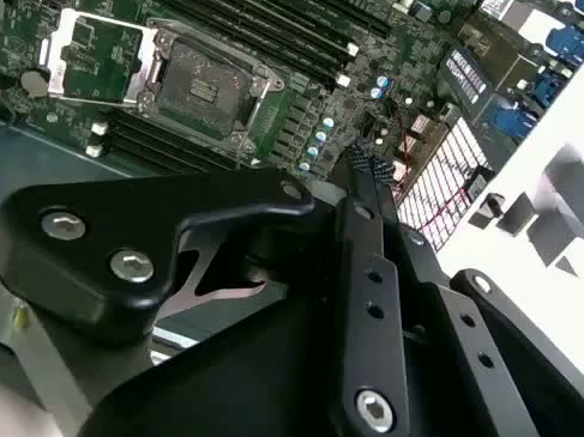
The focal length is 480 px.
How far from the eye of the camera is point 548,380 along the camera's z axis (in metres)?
0.09

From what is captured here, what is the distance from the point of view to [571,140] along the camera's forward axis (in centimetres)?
36.1

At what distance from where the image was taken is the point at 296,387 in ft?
0.23

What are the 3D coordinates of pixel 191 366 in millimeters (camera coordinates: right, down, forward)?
(-14, 21, 68)

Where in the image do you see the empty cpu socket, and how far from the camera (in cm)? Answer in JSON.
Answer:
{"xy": [206, 77], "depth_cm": 34.5}

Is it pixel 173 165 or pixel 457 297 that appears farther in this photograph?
pixel 173 165

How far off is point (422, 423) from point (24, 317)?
2.50 inches

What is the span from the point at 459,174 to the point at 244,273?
0.640 ft

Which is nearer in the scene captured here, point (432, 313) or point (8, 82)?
point (432, 313)

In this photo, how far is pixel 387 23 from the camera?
0.31 meters

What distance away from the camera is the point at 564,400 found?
0.287ft

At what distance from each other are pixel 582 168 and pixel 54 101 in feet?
1.36

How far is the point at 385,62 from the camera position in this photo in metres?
0.33

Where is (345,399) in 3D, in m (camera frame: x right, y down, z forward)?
(0.007, 0.024, 0.062)

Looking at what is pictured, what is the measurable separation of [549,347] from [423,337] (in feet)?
0.09

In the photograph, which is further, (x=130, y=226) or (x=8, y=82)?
(x=8, y=82)

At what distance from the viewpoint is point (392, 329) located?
7.9 centimetres

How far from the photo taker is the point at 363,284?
3.47 inches
